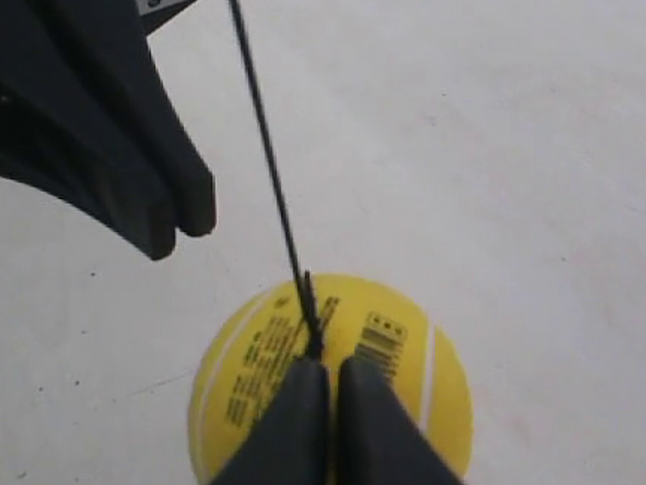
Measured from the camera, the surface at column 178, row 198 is 6.2in away.
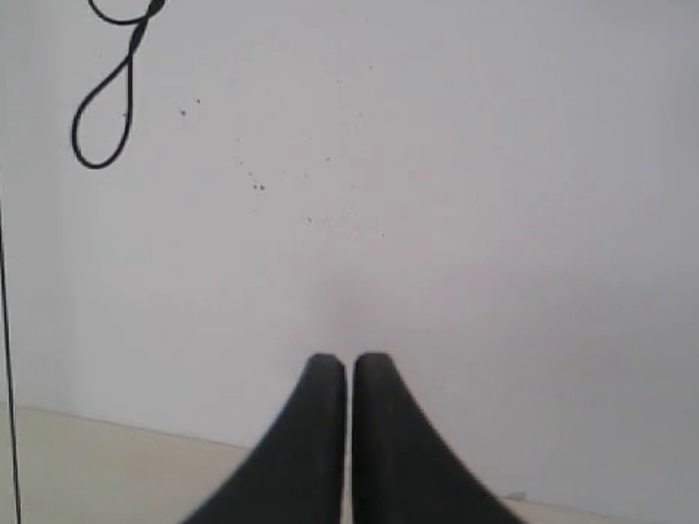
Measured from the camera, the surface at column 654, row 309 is 25.5in away.
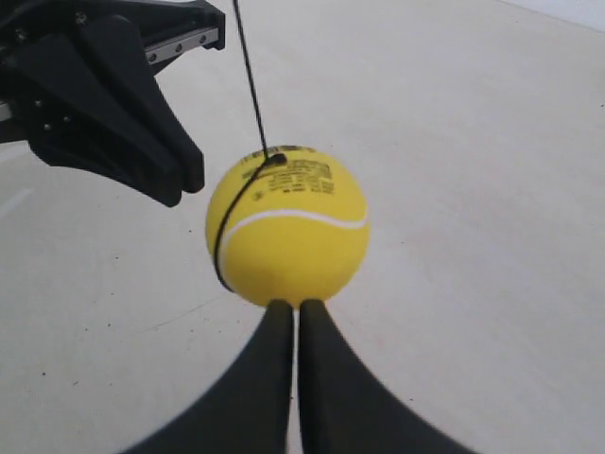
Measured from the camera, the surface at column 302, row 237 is 4.7in away.
